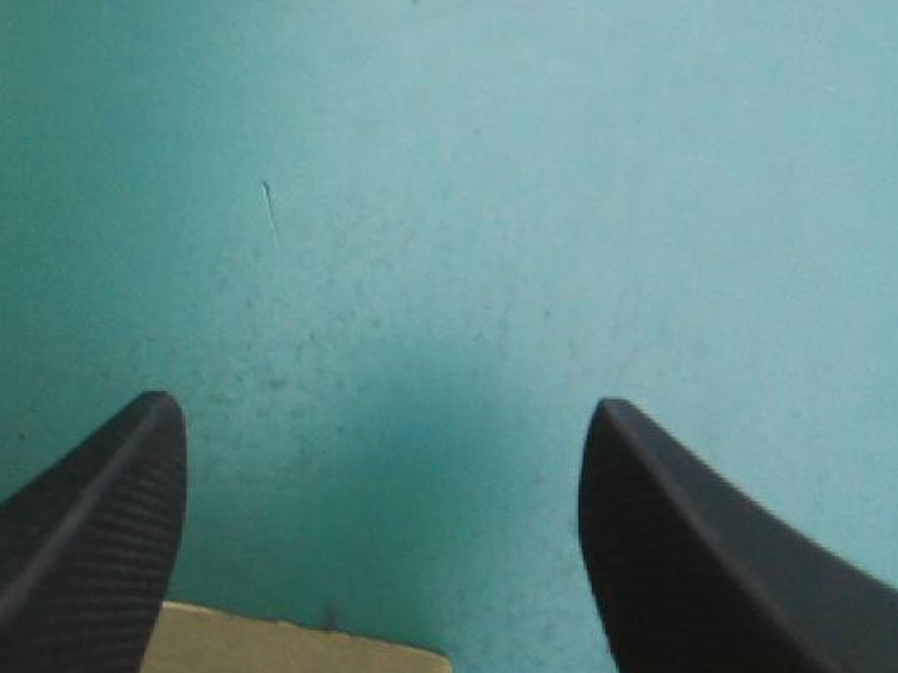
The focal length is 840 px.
Q: in the tool frame, how should the end effector translate to align with the box seen at <293, 653>?

Left by 0.027m, then down by 0.147m.

What forward advance puts the fingertips level with the box seen at <293, 653>?

0.102m.

